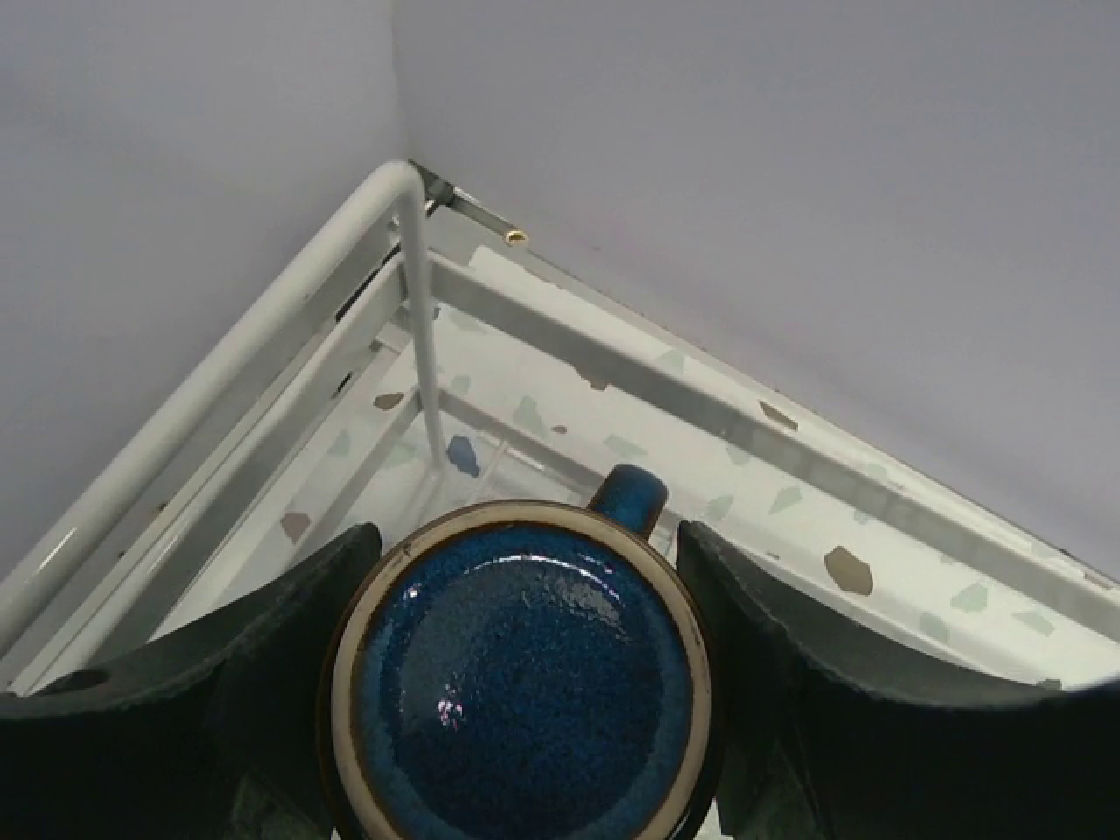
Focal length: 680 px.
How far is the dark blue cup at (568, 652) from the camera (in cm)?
9.2
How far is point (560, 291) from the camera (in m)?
0.261
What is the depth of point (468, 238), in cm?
27.8
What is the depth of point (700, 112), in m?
0.198
